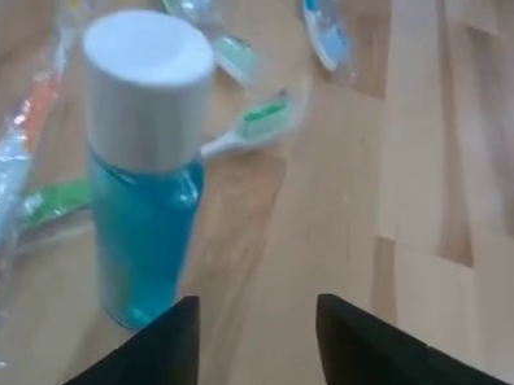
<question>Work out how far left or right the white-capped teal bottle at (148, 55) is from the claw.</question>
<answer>22 millimeters left</answer>
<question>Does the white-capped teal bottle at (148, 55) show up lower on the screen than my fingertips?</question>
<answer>no</answer>
